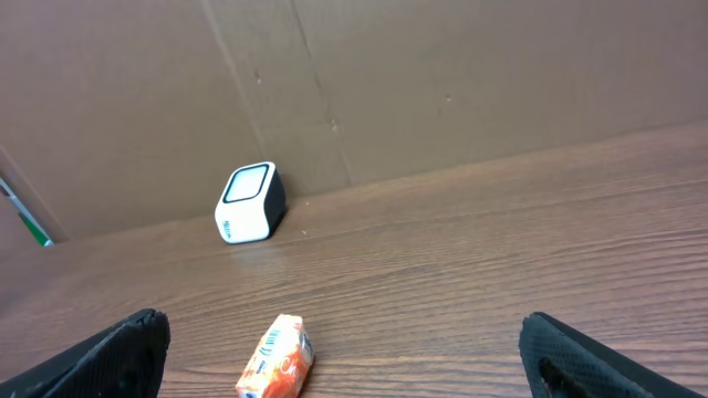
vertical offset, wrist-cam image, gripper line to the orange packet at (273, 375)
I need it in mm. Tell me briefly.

165 mm down in the tool frame.

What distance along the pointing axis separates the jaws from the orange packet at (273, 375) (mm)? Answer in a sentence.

The orange packet at (273, 375) is 119 mm ahead.

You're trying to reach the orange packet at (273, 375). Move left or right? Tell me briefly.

Left, judging by the image.

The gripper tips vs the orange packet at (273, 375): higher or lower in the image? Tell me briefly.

In the image, the gripper tips appear higher than the orange packet at (273, 375).

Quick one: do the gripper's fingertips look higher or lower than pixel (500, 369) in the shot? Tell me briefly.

The gripper's fingertips are higher in the shot.

